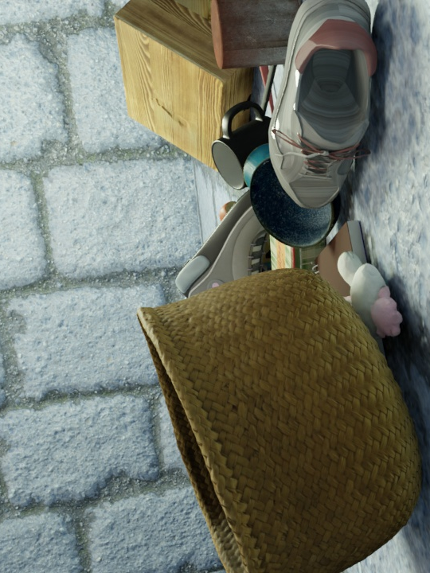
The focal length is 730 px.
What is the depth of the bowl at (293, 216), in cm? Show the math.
Opposite edges: (249, 181), (325, 236)
Actual size ≈ 10.9 cm
Size in the image = √((325 − 249)² + (236 − 181)²) = 94 px
Depth = focal length × actual size / size in the image = 730 × 10.9 / 94 = 84.6 cm
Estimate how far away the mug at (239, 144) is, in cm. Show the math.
Opposite edges: (258, 105), (222, 178)
Actual size ≈ 11.7 cm
Size in the image = √((258 − 222)² + (178 − 105)²) = 81 px
Depth = focal length × actual size / size in the image = 730 × 11.7 / 81 = 105.4 cm
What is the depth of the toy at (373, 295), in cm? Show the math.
Opposite edges: (345, 251), (393, 336)
Actual size ≈ 9.6 cm
Size in the image = √((393 − 345)² + (336 − 251)²) = 98 px
Depth = focal length × actual size / size in the image = 730 × 9.6 / 98 = 71.5 cm
